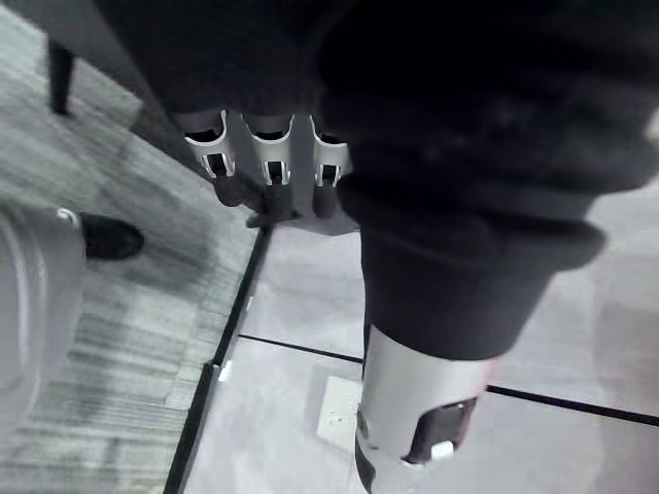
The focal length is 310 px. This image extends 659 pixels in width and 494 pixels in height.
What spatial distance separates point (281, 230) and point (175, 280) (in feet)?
0.874

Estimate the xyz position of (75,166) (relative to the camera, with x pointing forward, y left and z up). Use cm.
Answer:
(51.8, 43.9, 15.0)

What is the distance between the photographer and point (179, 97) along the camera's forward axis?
6.8 centimetres

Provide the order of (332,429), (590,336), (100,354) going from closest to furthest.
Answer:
1. (590,336)
2. (332,429)
3. (100,354)

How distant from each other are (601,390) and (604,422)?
0.025 meters

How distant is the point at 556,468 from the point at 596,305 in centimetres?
15.0

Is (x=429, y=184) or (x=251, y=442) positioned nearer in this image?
(x=429, y=184)

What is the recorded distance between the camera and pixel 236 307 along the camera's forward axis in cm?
69.2

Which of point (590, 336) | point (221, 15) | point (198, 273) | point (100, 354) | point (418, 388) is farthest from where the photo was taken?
point (198, 273)

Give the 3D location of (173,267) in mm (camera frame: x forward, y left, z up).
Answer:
(610, 322, -23)

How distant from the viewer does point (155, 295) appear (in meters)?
0.581

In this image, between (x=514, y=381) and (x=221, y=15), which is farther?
(x=514, y=381)

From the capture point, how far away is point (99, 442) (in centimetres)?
49.5

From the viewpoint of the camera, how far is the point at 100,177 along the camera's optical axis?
542 millimetres

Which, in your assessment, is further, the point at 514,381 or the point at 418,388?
the point at 514,381

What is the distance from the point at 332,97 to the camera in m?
0.052

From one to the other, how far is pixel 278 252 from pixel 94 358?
15.31 inches

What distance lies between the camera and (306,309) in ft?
1.924

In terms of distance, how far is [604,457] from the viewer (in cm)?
24.7

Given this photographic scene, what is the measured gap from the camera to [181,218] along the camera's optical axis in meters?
0.633

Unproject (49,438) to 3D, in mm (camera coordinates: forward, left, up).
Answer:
(453, 428, -274)

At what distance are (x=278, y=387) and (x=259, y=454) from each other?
10.4cm
